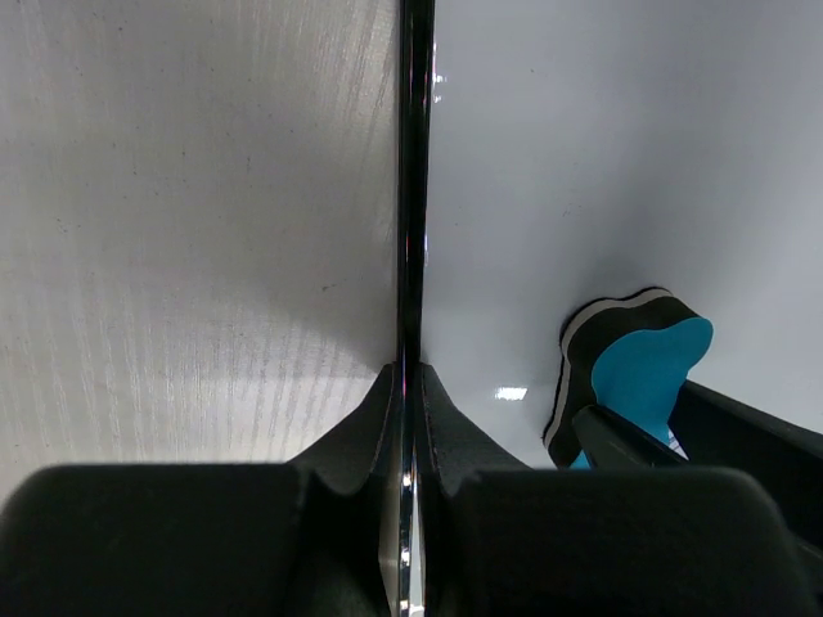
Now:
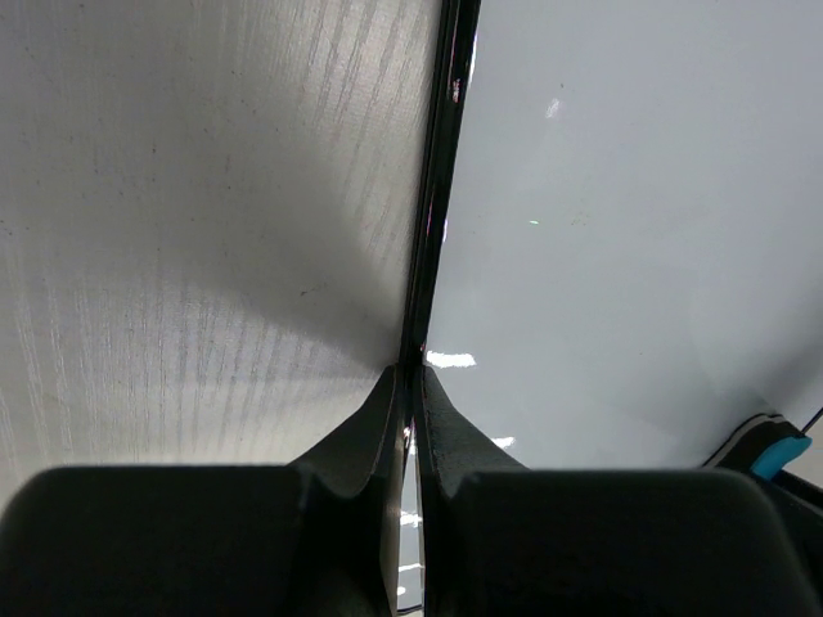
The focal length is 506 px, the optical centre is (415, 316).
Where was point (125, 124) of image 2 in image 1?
[158, 130]
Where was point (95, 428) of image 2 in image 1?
[139, 417]
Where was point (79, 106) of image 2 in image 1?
[119, 116]
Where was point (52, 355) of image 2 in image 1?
[101, 344]
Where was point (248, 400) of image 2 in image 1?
[278, 395]
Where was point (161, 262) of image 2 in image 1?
[193, 258]
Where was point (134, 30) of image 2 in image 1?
[164, 47]
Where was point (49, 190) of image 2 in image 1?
[96, 192]
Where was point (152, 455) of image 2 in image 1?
[191, 447]
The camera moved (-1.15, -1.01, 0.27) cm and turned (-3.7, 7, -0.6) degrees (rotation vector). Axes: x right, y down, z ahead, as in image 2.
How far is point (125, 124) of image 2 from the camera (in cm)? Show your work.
Match in image 1: (158, 130)
Lens distortion: small
Without the rotation = (158, 130) rotated by (3.7, -7, 0.6) degrees = (68, 73)
Disparity in x = 68 − 125 = -57 px
Pixels from centre = 68 − 415 = -347 px
Depth = (focal length × move right − pixels from centre × move ahead) / disparity = (506 × (-1.15) − (-347) × 0.27) / (-57) = (-581.9 − (-93.69)) / (-57) = -488.21 / (-57) = 8.6 cm
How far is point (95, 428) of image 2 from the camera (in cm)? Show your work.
Match in image 1: (139, 417)
Lens distortion: small
Without the rotation = (139, 417) rotated by (3.7, -7, 0.6) degrees = (55, 387)
Disparity in y = 387 − 428 = -41 px
Pixels from centre = 387 − 316 = 71 px
Depth = (focal length × move down − pixels from centre × move ahead) / disparity = (506 × (-1.01) − 71 × 0.27) / (-41) = (-511.06 − 19.17) / (-41) = -530.23 / (-41) = 12.9 cm
